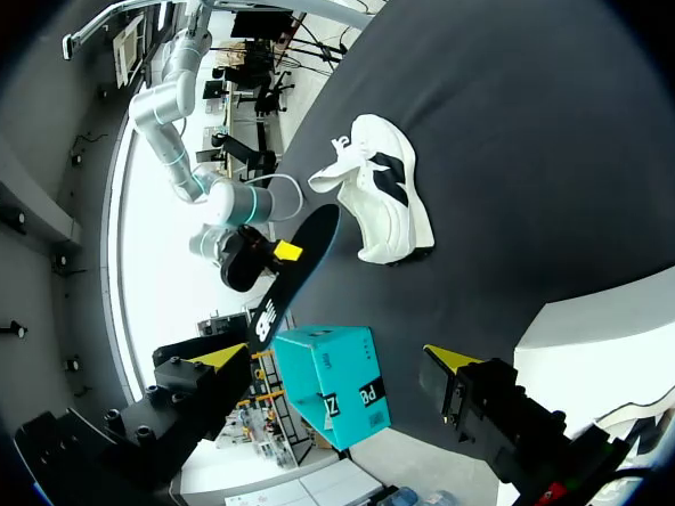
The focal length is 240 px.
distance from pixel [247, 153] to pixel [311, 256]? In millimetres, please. 2450 mm
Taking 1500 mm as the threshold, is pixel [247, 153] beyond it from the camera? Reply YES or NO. YES
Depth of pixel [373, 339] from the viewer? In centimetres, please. 54.2 cm
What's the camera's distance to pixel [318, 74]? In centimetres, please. 206.6 cm
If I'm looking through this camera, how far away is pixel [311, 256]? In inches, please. 13.7 in
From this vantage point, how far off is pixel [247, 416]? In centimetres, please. 259.0 cm
